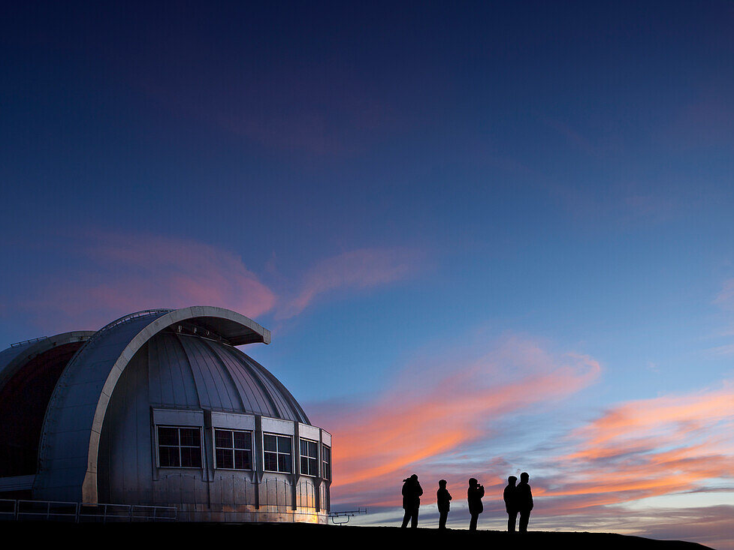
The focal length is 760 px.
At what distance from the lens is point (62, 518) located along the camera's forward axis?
3000 centimetres

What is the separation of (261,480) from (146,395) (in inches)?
259

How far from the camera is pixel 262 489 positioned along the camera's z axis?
3504 centimetres

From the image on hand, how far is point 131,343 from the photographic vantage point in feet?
107

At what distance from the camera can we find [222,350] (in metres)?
40.5

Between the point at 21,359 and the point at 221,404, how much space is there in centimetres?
1032

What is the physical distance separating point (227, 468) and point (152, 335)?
6904 millimetres

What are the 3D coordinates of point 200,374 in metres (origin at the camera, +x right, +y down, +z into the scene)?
(-7.96, 4.79, 36.38)

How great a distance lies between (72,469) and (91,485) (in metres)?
0.96

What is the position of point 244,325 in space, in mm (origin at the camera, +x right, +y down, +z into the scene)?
(-6664, 2740, 41347)

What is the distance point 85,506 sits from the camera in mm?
29852

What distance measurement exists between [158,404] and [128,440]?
2129 millimetres

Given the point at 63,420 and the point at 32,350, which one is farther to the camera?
the point at 32,350

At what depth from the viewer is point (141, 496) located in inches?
1247

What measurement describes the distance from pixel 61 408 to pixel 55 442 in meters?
1.40

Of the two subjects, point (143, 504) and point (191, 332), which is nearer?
point (143, 504)

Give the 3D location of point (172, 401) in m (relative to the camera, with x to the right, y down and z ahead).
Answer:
(-8.77, 5.69, 34.18)

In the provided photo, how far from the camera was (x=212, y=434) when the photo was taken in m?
33.9

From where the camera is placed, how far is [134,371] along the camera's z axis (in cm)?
3477

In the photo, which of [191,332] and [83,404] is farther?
[191,332]

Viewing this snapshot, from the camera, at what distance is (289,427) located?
122 feet
